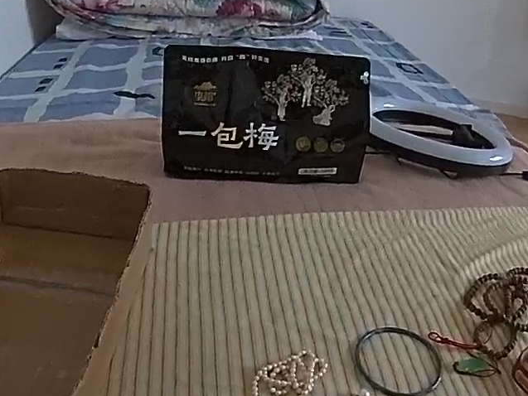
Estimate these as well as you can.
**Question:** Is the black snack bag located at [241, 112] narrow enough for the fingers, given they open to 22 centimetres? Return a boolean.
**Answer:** True

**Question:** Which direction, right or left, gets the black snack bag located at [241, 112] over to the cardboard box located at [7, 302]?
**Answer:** left

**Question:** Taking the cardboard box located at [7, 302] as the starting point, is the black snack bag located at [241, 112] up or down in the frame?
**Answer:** up

